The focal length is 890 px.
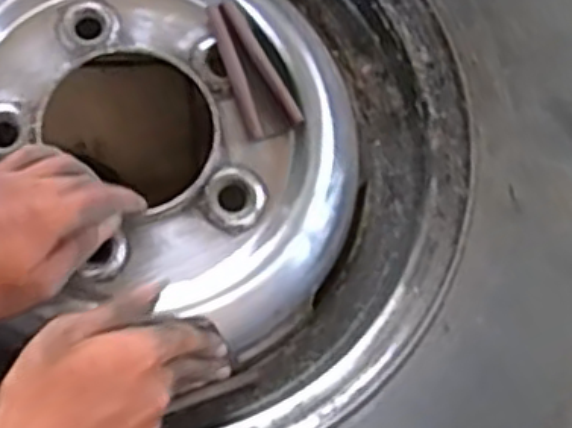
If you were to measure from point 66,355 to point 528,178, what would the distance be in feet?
0.982

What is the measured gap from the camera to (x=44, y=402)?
0.437 metres

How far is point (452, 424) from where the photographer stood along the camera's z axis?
51.2 centimetres

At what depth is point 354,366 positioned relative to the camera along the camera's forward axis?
54.7 centimetres

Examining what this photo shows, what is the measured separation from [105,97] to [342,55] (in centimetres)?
22.5

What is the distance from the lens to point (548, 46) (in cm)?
58.3

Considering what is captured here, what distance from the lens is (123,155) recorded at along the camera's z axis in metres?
0.757

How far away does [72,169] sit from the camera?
53.6 cm

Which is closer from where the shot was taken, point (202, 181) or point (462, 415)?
point (462, 415)

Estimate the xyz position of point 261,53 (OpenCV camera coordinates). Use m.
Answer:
(-0.017, -0.110, 0.604)

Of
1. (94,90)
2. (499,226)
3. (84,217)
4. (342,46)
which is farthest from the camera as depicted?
(94,90)

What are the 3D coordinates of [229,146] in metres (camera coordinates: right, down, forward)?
(-0.038, -0.045, 0.590)

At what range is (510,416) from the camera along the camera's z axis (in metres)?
0.510

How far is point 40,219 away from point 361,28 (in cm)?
28.2

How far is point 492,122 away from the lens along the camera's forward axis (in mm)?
584

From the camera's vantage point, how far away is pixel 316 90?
594 millimetres

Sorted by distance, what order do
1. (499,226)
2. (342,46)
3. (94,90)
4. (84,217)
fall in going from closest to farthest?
(84,217) → (499,226) → (342,46) → (94,90)

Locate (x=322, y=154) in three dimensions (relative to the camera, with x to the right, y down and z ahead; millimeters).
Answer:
(23, -39, 582)

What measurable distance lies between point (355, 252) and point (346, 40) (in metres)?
0.155

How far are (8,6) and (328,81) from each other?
22.2 cm

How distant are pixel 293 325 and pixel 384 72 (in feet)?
0.630

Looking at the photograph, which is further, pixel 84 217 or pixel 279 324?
pixel 279 324

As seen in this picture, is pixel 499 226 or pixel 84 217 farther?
pixel 499 226
